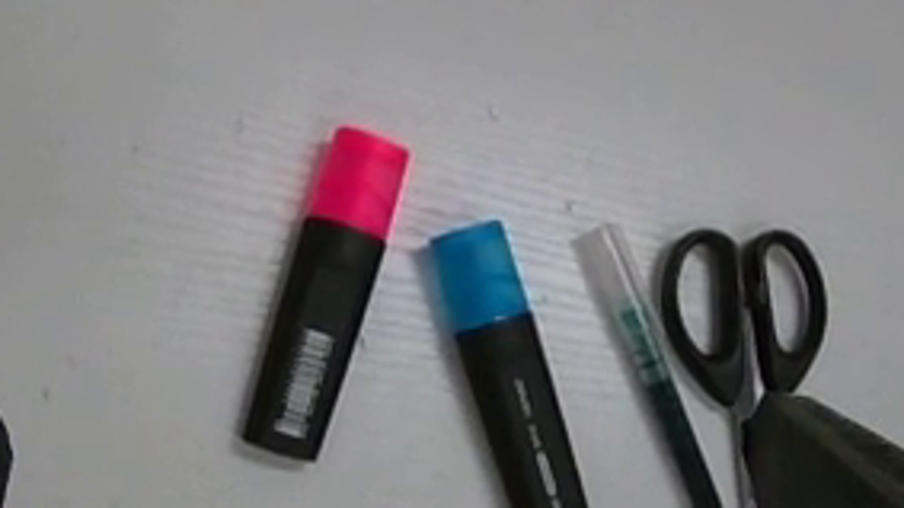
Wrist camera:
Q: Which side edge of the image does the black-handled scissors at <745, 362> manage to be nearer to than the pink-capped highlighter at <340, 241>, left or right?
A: Right
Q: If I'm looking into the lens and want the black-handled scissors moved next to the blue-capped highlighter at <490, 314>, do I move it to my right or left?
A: Right
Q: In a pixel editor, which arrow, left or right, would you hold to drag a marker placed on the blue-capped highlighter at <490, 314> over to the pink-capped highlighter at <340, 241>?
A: Left
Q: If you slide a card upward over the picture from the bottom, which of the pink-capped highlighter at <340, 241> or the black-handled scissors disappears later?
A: The pink-capped highlighter
